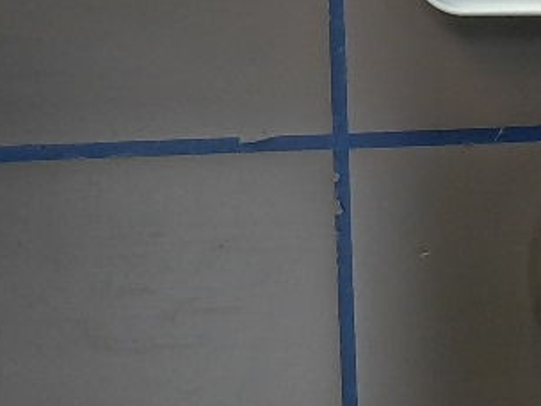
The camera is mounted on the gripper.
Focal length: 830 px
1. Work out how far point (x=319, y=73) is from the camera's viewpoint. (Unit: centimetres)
~51.5 cm.
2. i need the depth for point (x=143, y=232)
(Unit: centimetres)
~54.2 cm.
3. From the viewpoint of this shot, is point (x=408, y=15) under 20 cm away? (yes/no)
No.
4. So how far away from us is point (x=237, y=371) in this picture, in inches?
~21.4 in.
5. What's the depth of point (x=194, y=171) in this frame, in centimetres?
~53.2 cm.
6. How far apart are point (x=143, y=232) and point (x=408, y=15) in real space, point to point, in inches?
~8.6 in.
